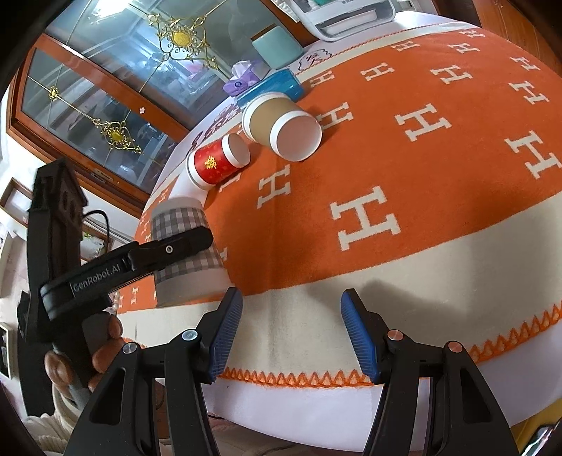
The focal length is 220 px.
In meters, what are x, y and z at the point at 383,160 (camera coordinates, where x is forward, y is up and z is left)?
(0.162, 0.069, -0.079)

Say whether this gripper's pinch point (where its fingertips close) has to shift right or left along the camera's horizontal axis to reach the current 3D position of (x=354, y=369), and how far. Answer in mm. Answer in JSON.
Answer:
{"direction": "right", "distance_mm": 39}

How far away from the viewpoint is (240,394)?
0.151 m

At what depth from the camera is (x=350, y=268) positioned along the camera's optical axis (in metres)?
0.146

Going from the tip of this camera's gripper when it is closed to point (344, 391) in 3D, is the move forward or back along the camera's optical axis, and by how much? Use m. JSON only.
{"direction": "back", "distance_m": 0.019}

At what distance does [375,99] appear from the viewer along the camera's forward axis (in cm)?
19.8

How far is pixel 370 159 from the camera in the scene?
17.2 cm

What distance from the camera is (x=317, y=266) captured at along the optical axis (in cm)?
16.2

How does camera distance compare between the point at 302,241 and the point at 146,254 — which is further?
the point at 302,241

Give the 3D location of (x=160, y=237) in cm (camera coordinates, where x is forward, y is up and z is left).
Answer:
(14.8, 0.3, 10.2)

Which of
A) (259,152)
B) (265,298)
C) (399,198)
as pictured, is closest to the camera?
(399,198)

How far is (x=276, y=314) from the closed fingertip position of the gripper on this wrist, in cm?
4.4

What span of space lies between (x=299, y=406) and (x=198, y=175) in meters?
0.299

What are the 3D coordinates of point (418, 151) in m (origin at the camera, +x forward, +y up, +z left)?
(0.145, 0.075, -0.106)

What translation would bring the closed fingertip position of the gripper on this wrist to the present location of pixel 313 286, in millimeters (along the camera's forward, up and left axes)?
(28, 3, -16)

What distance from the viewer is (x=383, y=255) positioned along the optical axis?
0.442 feet

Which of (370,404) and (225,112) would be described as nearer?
(370,404)

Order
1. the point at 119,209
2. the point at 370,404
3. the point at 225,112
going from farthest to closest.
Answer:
the point at 119,209
the point at 225,112
the point at 370,404

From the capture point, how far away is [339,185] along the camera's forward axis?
18.0 centimetres

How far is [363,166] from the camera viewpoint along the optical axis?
0.173 metres

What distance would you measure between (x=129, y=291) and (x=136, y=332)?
17.2 centimetres

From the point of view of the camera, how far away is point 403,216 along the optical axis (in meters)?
0.136

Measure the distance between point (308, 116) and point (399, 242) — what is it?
14.5 cm

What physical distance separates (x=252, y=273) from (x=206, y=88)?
2.774 feet

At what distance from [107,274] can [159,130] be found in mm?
985

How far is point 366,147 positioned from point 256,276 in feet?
0.519

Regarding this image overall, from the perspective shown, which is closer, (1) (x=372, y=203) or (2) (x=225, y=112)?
(1) (x=372, y=203)
